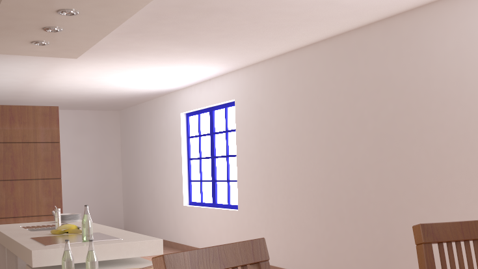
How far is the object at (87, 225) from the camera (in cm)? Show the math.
Opposite edges: (85, 205), (88, 241)
Actual span ≈ 23.3 cm
Span in the image = √((88 − 85)² + (241 − 205)²) = 36 px
Focal length ≈ 580 px
Distance from the camera = focal length × actual span ÷ span in the image = 580 × 23.3 ÷ 36 = 375.4 cm
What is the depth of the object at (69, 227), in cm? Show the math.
Opposite edges: (55, 229), (79, 228)
Actual span ≈ 18.3 cm
Span in the image = √((79 − 55)² + (229 − 228)²) = 24 px
Distance from the camera = focal length × actual span ÷ span in the image = 580 × 18.3 ÷ 24 = 442.2 cm
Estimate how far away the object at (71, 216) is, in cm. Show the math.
Opposite edges: (60, 216), (80, 216)
Actual span ≈ 18.5 cm
Span in the image = 80 − 60 = 20 px
Distance from the camera = focal length × actual span ÷ span in the image = 580 × 18.5 ÷ 20 = 536.5 cm
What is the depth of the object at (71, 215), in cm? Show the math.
Opposite edges: (60, 214), (80, 215)
Actual span ≈ 18.1 cm
Span in the image = √((80 − 60)² + (215 − 214)²) = 20 px
Distance from the camera = focal length × actual span ÷ span in the image = 580 × 18.1 ÷ 20 = 524.9 cm
